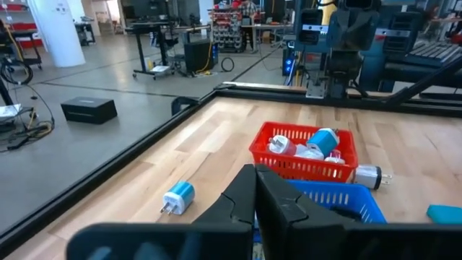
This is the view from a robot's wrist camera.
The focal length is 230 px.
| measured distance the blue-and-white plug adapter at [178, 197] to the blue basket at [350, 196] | 21.3 cm. |
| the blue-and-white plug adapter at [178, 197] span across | 4.8 cm. |
